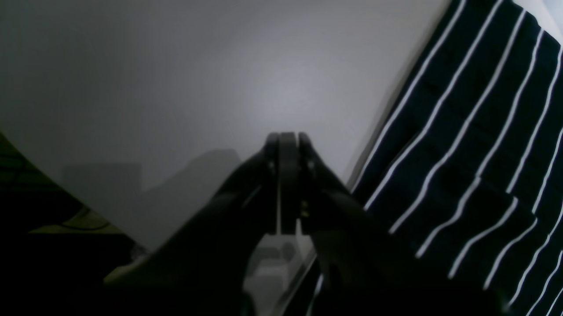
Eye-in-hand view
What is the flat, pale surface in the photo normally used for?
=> It looks like a tabletop, which is normally used for putting things on while working or eating.
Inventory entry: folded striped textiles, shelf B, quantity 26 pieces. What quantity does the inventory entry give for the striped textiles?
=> The entry gives a quantity of 26 pieces.
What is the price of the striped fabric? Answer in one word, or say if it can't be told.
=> Unknown
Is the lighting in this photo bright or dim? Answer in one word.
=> Dim
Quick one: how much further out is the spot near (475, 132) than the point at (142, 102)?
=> 0.035 meters
